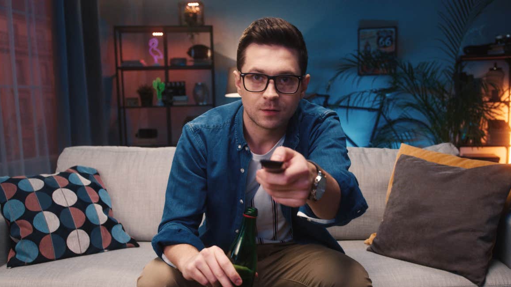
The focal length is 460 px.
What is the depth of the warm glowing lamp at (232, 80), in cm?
427.3
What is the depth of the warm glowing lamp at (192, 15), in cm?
447.7
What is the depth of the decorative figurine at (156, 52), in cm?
463.3
